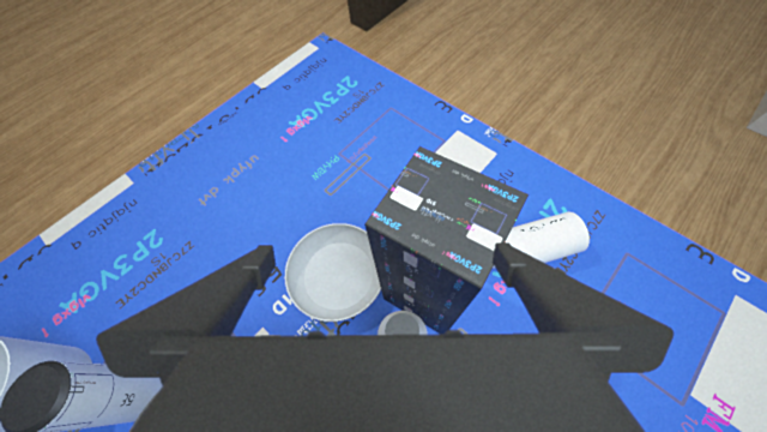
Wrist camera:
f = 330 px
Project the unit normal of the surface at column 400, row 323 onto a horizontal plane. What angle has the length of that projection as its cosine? 90 degrees
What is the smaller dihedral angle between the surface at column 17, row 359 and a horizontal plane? 89 degrees
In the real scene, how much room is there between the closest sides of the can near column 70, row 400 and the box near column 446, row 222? 26.2 centimeters
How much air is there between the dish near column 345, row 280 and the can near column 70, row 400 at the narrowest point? 16.3 centimeters
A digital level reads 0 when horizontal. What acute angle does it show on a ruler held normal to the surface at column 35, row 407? 90 degrees
